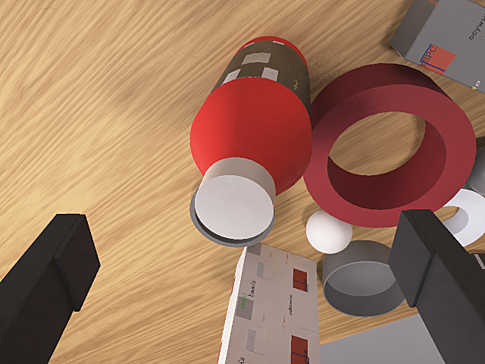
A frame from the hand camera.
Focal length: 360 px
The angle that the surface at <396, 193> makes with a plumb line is 0°.
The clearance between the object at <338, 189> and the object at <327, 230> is 13 mm.
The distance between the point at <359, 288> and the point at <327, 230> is 113 mm.
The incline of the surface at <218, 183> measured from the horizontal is 0°.
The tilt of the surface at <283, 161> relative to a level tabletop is 62°.
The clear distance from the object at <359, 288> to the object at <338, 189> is 53 mm.
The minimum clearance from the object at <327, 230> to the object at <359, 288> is 15 mm.
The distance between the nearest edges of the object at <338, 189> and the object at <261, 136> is 8 mm.
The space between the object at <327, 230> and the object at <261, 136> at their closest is 89 mm.
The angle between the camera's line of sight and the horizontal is 56°.
